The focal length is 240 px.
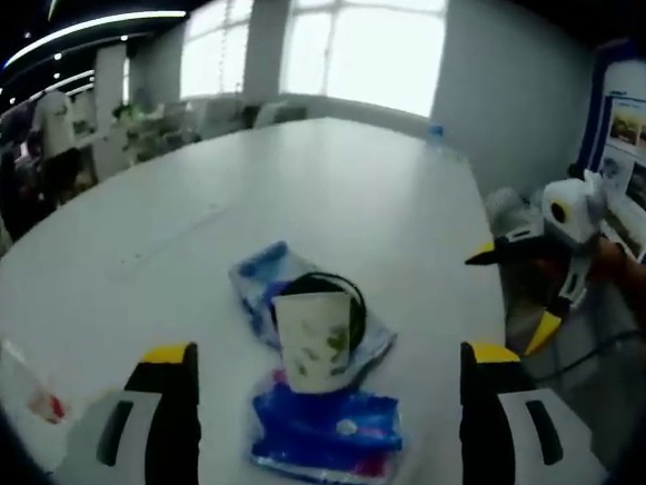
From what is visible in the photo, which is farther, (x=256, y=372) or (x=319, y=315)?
(x=256, y=372)

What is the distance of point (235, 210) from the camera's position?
0.461 m

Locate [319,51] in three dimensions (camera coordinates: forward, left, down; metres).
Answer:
(1.900, 0.046, -2.019)

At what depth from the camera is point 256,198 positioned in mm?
510

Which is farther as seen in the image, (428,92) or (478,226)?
(428,92)

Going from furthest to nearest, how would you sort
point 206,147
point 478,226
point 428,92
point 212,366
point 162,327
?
1. point 428,92
2. point 206,147
3. point 478,226
4. point 162,327
5. point 212,366

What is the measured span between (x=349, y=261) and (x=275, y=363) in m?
0.200

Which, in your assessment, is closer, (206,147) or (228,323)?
(228,323)

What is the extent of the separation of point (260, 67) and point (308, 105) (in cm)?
88.7

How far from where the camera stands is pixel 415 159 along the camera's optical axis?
100.8cm

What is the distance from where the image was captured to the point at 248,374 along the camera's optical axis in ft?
0.689

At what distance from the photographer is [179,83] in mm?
2970

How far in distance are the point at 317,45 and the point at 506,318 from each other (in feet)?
9.016

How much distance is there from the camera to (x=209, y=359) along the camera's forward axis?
0.701ft

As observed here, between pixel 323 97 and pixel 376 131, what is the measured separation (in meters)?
1.043

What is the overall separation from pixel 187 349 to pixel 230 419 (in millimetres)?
151

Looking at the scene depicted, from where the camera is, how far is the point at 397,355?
0.804 feet

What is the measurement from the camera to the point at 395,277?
0.355m

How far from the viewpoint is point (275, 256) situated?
1.078ft

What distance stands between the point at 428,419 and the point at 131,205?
2.327 feet

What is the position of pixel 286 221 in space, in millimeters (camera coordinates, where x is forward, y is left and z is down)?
(446, 70, -39)

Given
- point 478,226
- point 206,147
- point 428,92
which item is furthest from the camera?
point 428,92

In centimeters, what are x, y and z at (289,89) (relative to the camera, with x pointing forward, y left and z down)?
(230.7, 39.2, -177.0)
